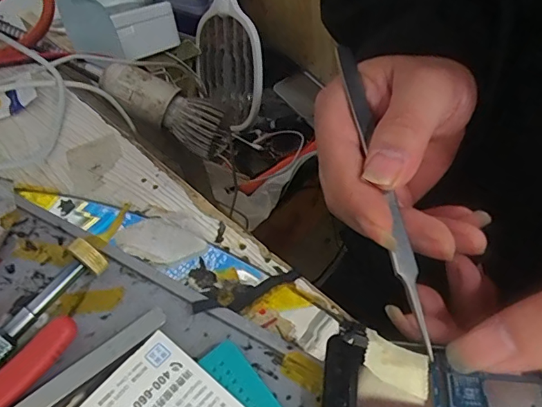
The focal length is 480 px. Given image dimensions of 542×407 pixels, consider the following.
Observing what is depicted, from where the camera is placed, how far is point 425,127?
7.90 inches

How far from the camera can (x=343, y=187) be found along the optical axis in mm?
193

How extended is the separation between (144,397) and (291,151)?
0.740 m

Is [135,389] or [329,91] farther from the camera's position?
[329,91]

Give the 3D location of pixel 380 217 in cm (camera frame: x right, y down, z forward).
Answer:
(4.2, 0.5, 18.3)

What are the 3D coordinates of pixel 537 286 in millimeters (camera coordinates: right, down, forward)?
(129, 40, 230)

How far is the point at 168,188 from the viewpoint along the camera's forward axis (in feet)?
0.830

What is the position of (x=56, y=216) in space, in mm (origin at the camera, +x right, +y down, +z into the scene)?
(-108, 7, 239)

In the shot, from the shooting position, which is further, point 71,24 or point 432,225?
point 71,24

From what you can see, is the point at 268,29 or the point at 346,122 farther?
the point at 268,29

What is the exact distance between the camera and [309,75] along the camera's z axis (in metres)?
0.938

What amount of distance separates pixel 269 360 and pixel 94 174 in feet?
0.489

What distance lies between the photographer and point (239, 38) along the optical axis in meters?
0.856

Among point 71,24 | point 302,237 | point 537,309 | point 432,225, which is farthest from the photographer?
point 302,237

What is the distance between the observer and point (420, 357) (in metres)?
0.165

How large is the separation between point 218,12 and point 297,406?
0.813 meters

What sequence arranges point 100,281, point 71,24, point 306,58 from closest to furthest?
point 100,281, point 71,24, point 306,58

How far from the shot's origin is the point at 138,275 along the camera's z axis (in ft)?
0.698

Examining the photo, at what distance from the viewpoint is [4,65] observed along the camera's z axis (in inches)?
12.99

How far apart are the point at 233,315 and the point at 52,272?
8.8 cm

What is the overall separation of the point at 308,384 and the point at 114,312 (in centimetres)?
8.8

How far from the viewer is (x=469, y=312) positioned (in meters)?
0.211

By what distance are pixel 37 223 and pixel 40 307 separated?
5.6 centimetres
